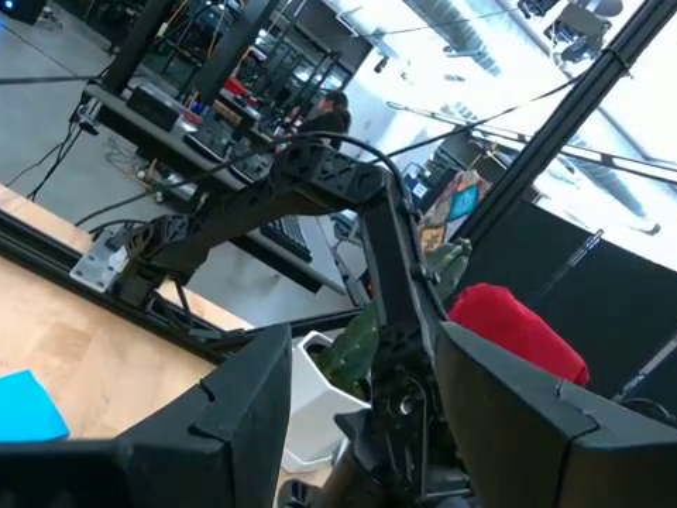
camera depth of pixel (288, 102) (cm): 455
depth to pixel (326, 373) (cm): 58
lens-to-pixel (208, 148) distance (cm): 110
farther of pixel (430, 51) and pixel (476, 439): pixel (430, 51)
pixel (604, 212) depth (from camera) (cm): 382
